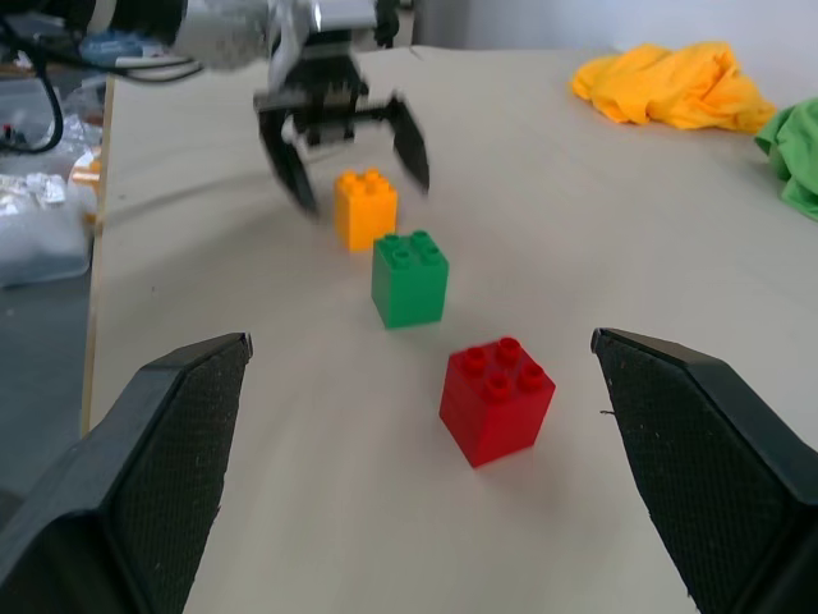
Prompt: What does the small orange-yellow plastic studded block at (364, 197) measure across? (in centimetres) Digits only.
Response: 4

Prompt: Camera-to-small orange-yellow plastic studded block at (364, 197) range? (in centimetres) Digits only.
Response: 31

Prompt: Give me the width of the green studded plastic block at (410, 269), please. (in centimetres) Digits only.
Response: 4

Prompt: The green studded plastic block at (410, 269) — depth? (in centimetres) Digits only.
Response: 25

